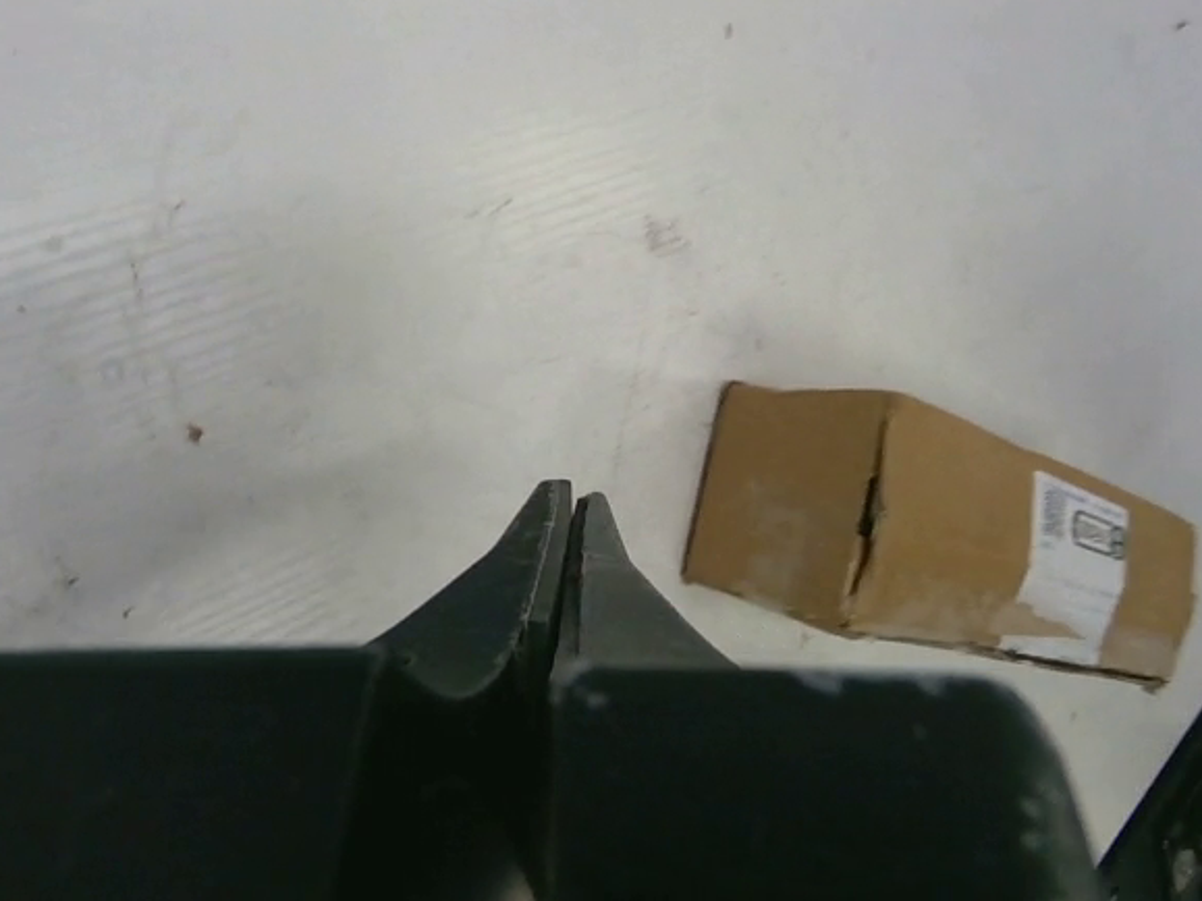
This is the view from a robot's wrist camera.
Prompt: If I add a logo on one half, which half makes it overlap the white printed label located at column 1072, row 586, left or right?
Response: Right.

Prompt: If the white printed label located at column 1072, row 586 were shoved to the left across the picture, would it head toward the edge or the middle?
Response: The middle.

